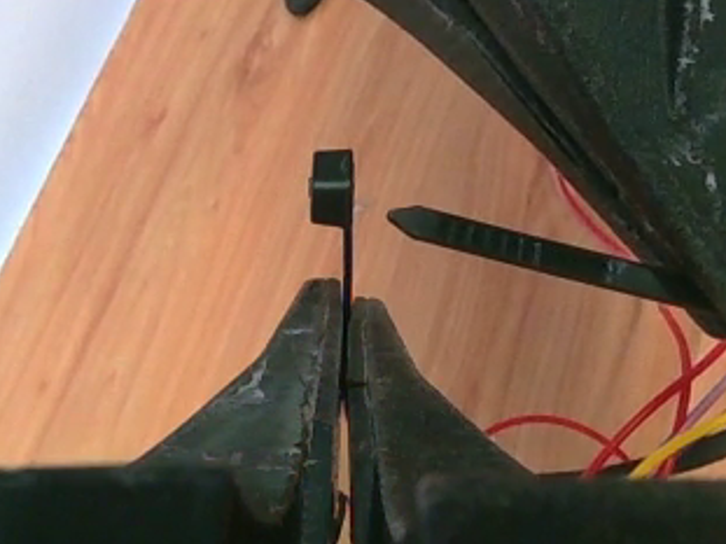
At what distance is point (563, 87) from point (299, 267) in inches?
10.17

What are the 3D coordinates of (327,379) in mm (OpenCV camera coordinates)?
(-4, 12, 106)

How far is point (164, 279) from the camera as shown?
0.42m

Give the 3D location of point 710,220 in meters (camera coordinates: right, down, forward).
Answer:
(0.045, -0.007, 0.117)

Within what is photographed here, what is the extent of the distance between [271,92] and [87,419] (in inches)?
6.82

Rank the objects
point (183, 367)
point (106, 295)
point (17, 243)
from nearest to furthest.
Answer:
point (183, 367) → point (106, 295) → point (17, 243)

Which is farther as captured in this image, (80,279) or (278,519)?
(80,279)

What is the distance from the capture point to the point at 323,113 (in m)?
0.40

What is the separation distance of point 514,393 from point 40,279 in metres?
0.30

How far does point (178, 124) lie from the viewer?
1.553 ft

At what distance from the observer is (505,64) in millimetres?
125

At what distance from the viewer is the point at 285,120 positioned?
0.42m

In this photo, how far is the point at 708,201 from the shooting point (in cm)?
11.7

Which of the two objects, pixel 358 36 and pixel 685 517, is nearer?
pixel 685 517

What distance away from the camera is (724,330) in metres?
0.12

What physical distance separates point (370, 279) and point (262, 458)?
0.851 ft

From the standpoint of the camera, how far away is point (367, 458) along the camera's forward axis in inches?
3.31

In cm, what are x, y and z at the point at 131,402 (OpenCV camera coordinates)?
(-10.0, 5.6, 39.7)

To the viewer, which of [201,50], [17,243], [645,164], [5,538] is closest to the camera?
[5,538]

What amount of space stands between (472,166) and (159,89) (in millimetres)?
237

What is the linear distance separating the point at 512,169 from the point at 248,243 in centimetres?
12.8

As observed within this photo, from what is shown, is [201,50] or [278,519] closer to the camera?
[278,519]

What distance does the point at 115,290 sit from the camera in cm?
44.3
